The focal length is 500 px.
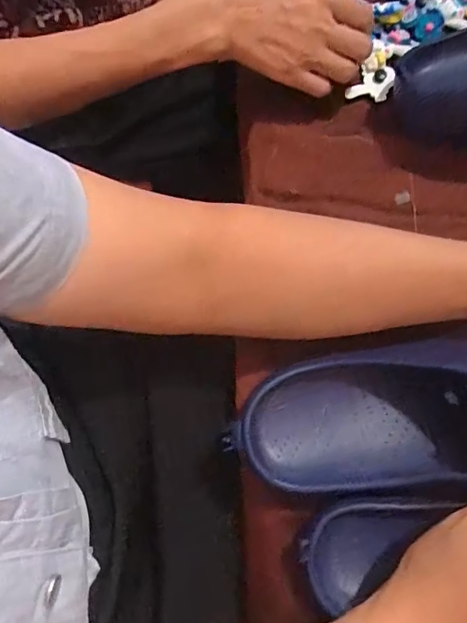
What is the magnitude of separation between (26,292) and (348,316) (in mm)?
195

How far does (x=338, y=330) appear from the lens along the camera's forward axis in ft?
1.115

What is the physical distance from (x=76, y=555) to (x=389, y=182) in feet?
1.174

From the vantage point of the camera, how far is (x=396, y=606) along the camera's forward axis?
28.9 centimetres

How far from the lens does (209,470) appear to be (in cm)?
41.1

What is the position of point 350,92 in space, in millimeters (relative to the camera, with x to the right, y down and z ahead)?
(101, -189, 429)

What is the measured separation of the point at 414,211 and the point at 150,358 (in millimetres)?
248

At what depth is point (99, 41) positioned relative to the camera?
0.347m

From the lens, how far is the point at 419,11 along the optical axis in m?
0.444

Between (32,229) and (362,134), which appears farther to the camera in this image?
(362,134)

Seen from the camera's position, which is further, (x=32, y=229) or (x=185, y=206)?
(x=185, y=206)

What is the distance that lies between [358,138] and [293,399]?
0.232 metres

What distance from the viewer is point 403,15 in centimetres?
44.0

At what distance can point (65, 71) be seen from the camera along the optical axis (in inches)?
13.69

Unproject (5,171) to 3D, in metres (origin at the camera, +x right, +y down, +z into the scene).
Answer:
(-0.104, -0.063, 0.225)

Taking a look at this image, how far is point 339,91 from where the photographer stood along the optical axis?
427 millimetres

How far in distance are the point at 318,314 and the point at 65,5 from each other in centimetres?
36.0

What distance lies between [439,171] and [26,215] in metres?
0.333

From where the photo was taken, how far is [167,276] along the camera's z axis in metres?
0.291

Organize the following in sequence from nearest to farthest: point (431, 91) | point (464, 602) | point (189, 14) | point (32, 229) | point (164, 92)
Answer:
point (32, 229) < point (464, 602) < point (189, 14) < point (431, 91) < point (164, 92)

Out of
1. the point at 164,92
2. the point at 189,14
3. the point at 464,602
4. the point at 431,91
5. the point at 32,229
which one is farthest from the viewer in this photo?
the point at 164,92

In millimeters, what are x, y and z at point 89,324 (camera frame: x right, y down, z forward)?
(-87, 8, 300)

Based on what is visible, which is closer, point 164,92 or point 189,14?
point 189,14
